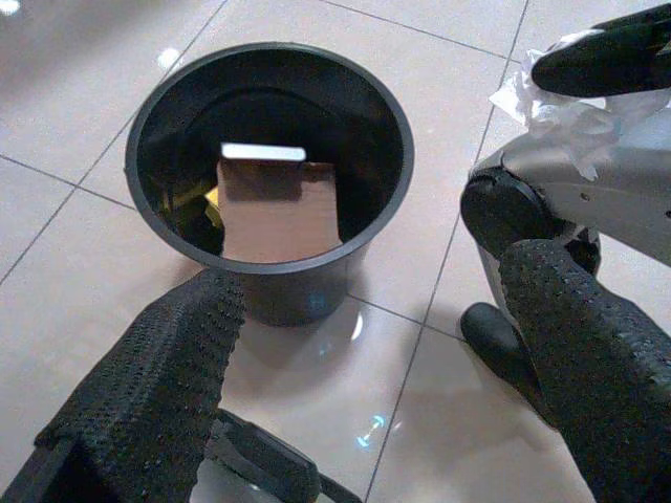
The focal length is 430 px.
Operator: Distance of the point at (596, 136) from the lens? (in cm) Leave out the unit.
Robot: 21.8
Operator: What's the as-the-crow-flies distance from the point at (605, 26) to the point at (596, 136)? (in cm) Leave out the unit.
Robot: 5.1
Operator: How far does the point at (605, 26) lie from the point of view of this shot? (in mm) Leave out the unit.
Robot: 196
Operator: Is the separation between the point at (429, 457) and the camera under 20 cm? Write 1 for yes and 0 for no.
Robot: 0
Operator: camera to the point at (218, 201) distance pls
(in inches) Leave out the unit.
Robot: 20.1
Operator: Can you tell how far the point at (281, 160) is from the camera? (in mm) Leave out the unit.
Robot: 475
